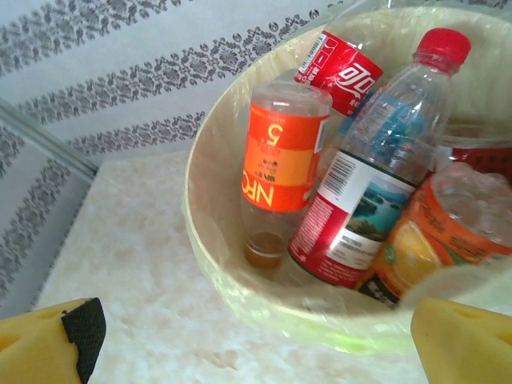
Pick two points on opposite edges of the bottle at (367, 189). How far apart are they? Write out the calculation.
Physical span ~ 19.0 cm
Edges: (319, 278), (454, 31)
Span in the image = sqrt((454 - 319)**2 + (278 - 31)**2) = 281 px
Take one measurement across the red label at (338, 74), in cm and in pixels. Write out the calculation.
Physical span ~ 5.7 cm
Edges: (309, 53), (365, 94)
Span in the image = sqrt((365 - 309)**2 + (94 - 53)**2) = 69 px
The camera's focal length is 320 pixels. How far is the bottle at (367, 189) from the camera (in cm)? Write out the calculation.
Depth = focal length * physical span / span in the image = 320 * 19.0 / 281 = 21.6 cm
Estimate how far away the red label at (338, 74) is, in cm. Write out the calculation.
Depth = focal length * physical span / span in the image = 320 * 5.7 / 69 = 26.4 cm
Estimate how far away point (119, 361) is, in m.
0.547
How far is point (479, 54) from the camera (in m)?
0.238
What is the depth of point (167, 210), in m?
0.687
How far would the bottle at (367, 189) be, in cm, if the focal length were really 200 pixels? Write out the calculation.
Depth = focal length * physical span / span in the image = 200 * 19.0 / 281 = 13.5 cm
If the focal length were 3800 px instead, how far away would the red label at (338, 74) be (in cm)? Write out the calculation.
Depth = focal length * physical span / span in the image = 3800 * 5.7 / 69 = 313.9 cm
